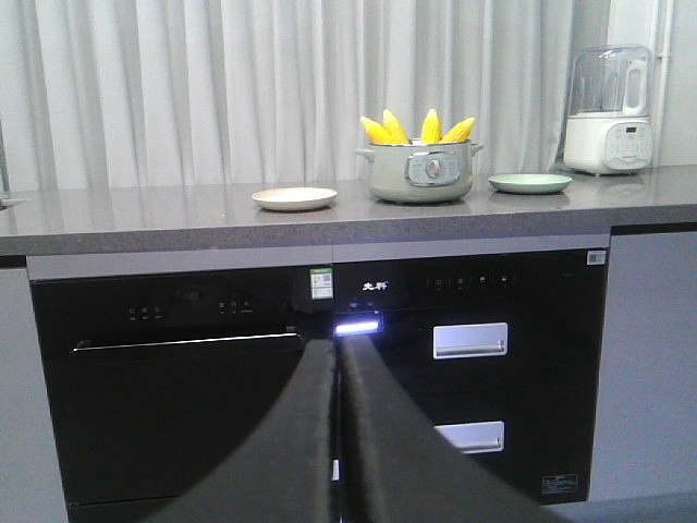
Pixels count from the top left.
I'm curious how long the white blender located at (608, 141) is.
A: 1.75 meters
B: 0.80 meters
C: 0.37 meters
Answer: C
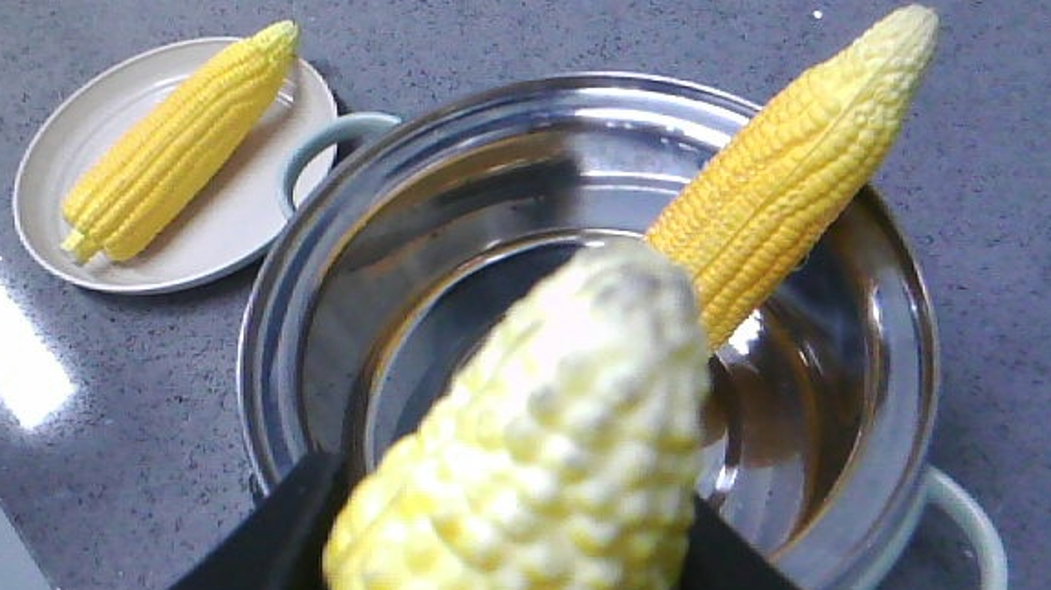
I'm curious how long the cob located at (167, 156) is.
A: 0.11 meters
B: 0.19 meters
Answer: B
